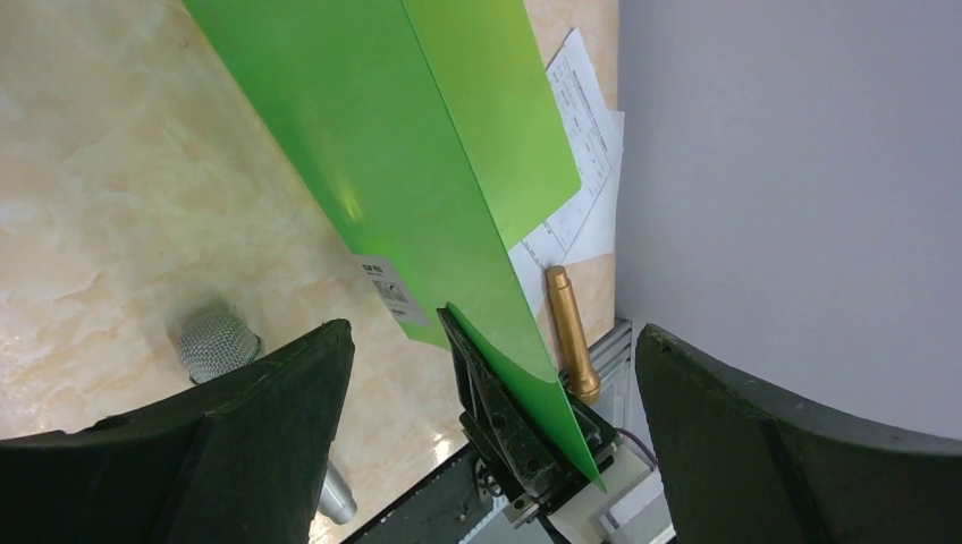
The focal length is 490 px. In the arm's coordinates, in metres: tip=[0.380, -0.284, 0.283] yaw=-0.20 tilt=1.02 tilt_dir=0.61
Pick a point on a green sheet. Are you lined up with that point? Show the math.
Green sheet: pixel (419, 133)
Going straight down, the gripper lands at: (186, 245)
Offset right in the image ≈ 0.047 m
Offset up in the image ≈ 0.066 m
Image right, in the arm's axes = (cos(yaw), sin(yaw)) = (cos(-0.20), sin(-0.20)) = (0.980, -0.199)
Image up, in the arm's axes = (-sin(yaw), cos(yaw)) = (0.199, 0.980)
Move = offset right × image right + offset up × image up = 0.047 × (0.980, -0.199) + 0.066 × (0.199, 0.980) = (0.059, 0.055) m
New position = tip + move = (0.380, -0.284) + (0.059, 0.055) = (0.439, -0.229) m
Length of the move = √(0.059² + 0.055²) = 0.081 m
Lined up (within 0.02 m)? 0.081 ≥ 0.02, so no
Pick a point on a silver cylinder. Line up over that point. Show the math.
Silver cylinder: pixel (338, 507)
Going straight down, the gripper lands at: (186, 245)
Offset right in the image ≈ 0.087 m
Offset up in the image ≈ -0.237 m
Image right, in the arm's axes = (cos(yaw), sin(yaw)) = (cos(-0.20), sin(-0.20)) = (0.980, -0.199)
Image up, in the arm's axes = (-sin(yaw), cos(yaw)) = (0.199, 0.980)
Move = offset right × image right + offset up × image up = 0.087 × (0.980, -0.199) + (-0.237) × (0.199, 0.980) = (0.038, -0.250) m
New position = tip + move = (0.380, -0.284) + (0.038, -0.250) = (0.418, -0.534) m
Length of the move = √(0.038² + (-0.250)²) = 0.253 m
Already lined up (within 0.02 m)? 0.253 ≥ 0.02, so no
